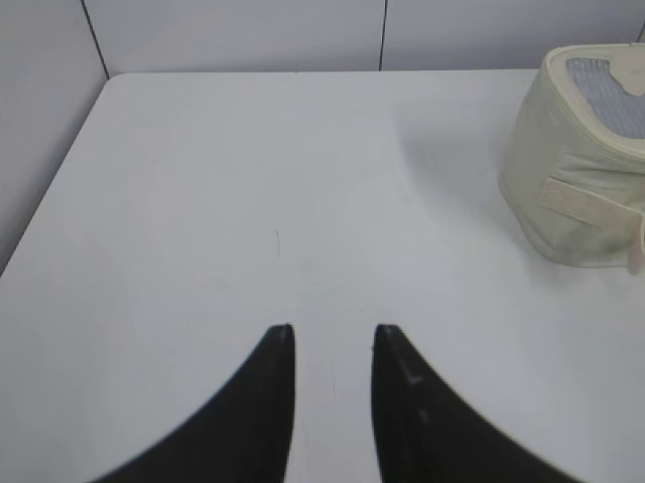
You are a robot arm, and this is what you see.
1. Forward gap along the gripper's axis between gripper tips and the bag at x=564, y=176?
12.3 in
2. how far left or right do the fingers have to go to be in line with the bag at x=564, y=176
Right by 8.0 in
